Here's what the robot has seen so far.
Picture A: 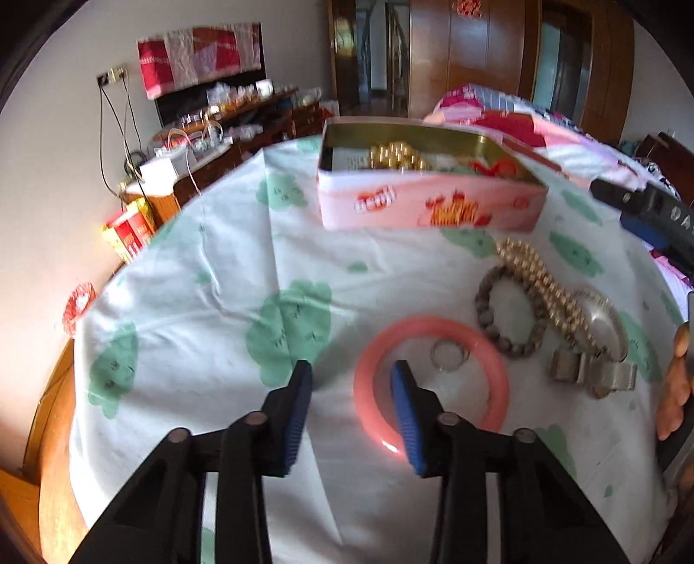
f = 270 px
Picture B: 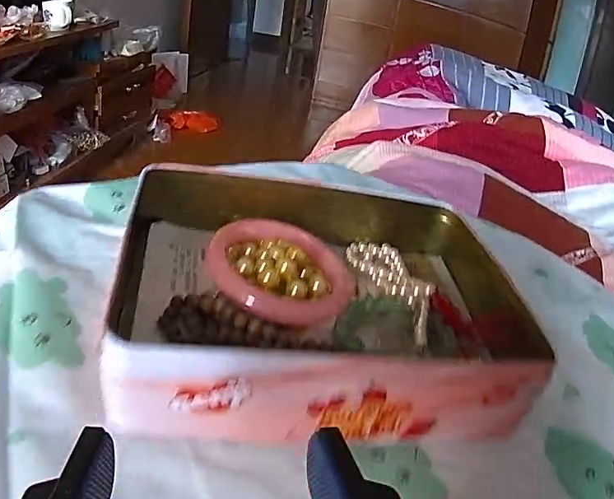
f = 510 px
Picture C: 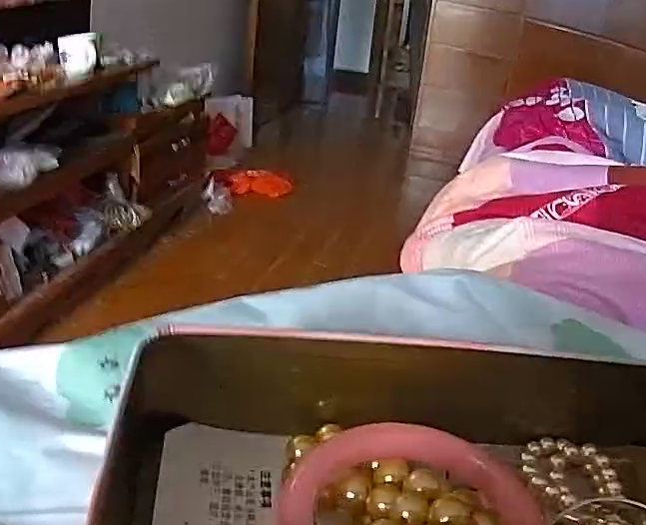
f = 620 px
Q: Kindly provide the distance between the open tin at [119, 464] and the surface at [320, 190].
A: about 2295 millimeters
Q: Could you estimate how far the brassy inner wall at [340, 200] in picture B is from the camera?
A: about 313 millimeters
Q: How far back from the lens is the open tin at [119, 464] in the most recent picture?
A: about 136 millimeters
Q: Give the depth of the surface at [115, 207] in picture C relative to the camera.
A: about 1592 millimeters
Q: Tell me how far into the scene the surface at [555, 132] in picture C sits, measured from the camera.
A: about 1163 millimeters
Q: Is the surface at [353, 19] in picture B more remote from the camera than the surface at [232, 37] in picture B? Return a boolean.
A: false
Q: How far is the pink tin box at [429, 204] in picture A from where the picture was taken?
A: about 181 millimeters
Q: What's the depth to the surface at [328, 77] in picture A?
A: about 2188 millimeters
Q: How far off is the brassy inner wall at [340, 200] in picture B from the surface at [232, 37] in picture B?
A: about 3883 millimeters
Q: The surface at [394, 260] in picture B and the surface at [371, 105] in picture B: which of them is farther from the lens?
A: the surface at [371, 105] in picture B
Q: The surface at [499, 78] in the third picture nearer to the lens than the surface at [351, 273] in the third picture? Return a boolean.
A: false
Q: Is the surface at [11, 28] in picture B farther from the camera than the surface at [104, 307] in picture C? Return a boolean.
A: false
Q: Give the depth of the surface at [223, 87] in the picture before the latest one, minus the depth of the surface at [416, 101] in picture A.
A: 793 millimeters
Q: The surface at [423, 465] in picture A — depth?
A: about 62 millimeters
